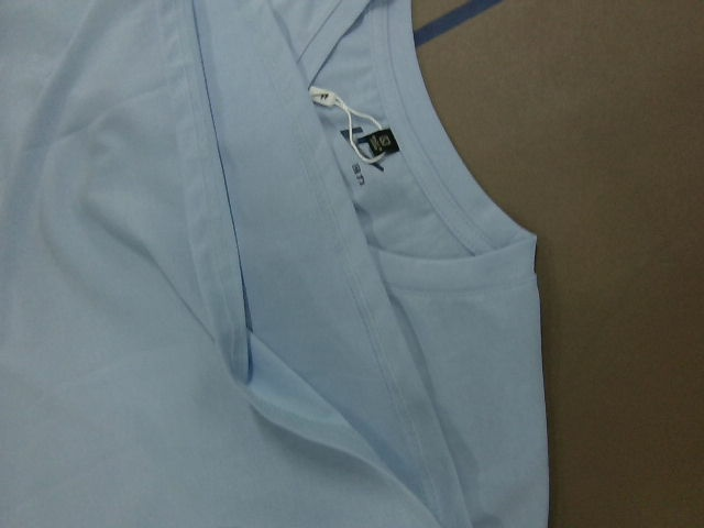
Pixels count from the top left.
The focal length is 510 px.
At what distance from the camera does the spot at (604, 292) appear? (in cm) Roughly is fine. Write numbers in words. Twenty-three centimetres.
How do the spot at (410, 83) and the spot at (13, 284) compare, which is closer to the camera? The spot at (410, 83).
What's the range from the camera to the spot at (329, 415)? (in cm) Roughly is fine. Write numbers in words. Twenty-six centimetres.
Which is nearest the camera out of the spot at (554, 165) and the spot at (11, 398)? The spot at (554, 165).
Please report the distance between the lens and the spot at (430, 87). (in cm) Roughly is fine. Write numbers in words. Twenty-seven centimetres.
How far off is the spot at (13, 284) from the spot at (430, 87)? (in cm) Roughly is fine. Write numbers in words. Thirty-one centimetres.
